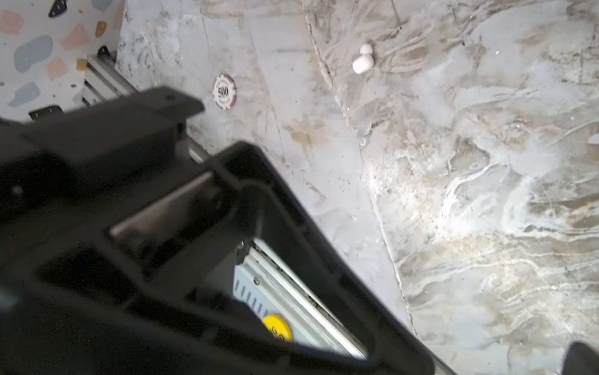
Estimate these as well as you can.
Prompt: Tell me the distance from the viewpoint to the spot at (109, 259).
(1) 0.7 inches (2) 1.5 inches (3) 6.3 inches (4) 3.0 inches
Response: (4)

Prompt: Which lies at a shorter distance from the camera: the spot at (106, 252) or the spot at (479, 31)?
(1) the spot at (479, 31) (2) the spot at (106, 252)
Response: (2)

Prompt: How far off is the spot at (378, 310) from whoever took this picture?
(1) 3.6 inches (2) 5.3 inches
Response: (1)

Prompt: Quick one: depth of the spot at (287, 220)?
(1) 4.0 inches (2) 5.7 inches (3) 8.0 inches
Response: (1)

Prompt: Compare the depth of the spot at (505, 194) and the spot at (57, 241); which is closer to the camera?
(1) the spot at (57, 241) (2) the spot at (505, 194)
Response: (1)

